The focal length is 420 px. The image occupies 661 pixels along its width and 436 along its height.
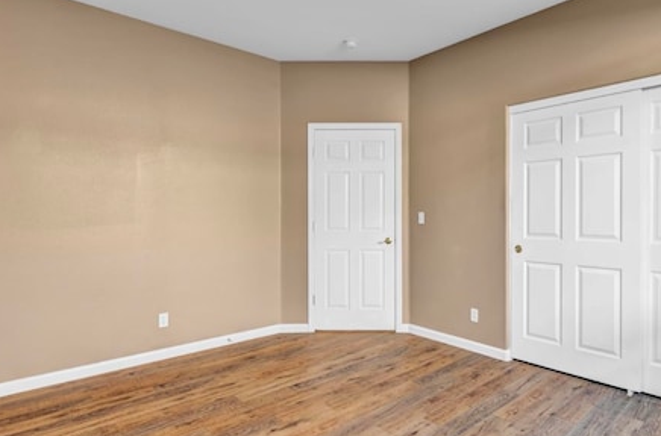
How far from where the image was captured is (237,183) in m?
4.05

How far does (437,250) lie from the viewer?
152 inches

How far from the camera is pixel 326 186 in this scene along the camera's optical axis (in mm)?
4223

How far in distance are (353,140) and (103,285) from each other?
2442mm

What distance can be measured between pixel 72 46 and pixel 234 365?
2627mm

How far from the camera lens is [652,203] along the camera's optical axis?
244 centimetres

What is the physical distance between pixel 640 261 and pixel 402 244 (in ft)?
6.86

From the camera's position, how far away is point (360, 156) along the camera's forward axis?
4.17 metres

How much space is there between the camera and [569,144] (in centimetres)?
284

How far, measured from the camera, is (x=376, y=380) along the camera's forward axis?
297 centimetres

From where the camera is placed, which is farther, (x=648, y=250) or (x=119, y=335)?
(x=119, y=335)

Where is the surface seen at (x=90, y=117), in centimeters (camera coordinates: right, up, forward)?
(-172, 74, 332)

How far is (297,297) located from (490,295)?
1.89 meters

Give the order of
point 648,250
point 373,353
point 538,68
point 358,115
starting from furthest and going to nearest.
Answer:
point 358,115
point 373,353
point 538,68
point 648,250

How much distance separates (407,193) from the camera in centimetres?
414

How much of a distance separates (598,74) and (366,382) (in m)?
2.68

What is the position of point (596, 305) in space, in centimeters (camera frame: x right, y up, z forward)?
(187, -61, 271)

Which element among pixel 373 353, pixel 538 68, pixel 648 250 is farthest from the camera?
pixel 373 353

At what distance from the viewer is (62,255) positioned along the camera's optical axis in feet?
10.6

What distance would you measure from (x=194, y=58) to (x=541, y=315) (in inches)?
141

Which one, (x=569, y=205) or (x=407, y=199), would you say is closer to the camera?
(x=569, y=205)

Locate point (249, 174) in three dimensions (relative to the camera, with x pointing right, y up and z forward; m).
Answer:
(-0.74, 0.41, 4.12)

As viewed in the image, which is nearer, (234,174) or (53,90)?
(53,90)
